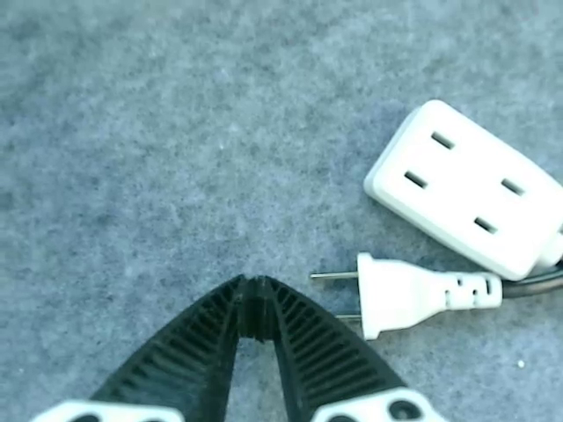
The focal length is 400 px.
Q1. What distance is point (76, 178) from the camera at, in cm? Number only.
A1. 12.6

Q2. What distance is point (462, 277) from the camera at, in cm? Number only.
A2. 10.9

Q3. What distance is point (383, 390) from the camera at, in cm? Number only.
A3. 7.7

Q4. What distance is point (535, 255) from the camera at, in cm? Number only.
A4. 10.4

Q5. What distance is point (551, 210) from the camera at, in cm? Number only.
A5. 10.3

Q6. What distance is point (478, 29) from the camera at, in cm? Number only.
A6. 12.0

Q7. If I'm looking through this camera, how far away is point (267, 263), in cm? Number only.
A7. 12.3

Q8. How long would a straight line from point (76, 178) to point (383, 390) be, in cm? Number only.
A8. 10.8

